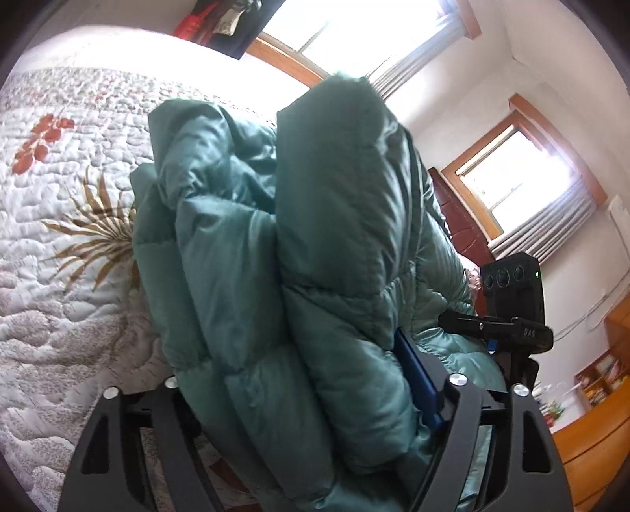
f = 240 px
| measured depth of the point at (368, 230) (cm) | 8 |
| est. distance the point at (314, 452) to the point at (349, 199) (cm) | 9 |
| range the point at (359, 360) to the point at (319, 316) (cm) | 2 |
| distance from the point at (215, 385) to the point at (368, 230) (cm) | 7 |
